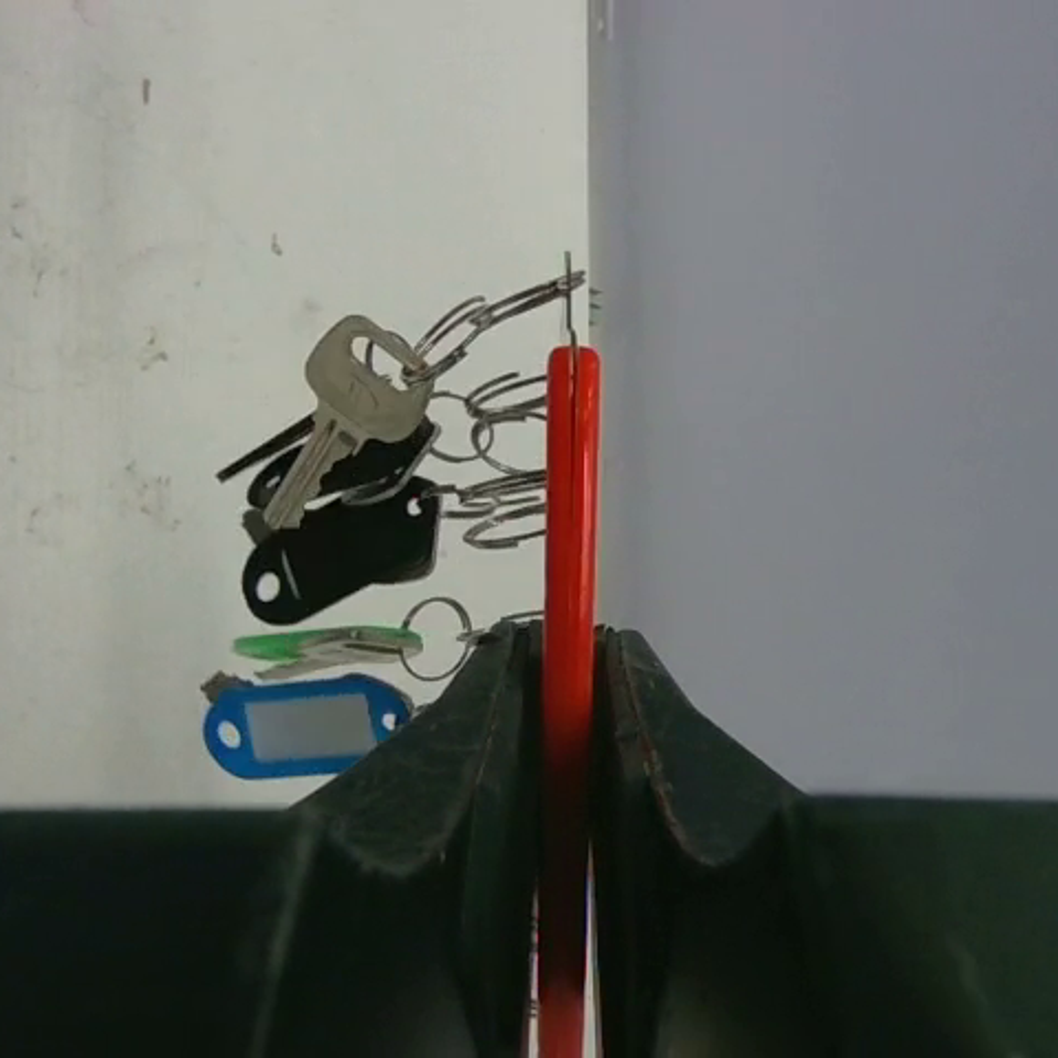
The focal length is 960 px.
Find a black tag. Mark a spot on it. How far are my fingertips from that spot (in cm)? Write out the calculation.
Where the fingertips would meet: pixel (562, 645), depth ≈ 14.9 cm
Black tag: pixel (351, 549), depth ≈ 20.9 cm
Ahead = object depth - fingertip depth = 20.9 - 14.9 = 6.0 cm
Right of the fingertips ≈ -4.7 cm
Down from the fingertips ≈ -1.3 cm
Distance = sqrt(ahead^2 + right^2 + down^2) = sqrt(6.0^2 + (-4.7)^2 + (-1.3)^2) = 7.7 cm
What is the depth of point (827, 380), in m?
0.663
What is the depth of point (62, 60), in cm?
41.8
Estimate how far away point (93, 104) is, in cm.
43.0
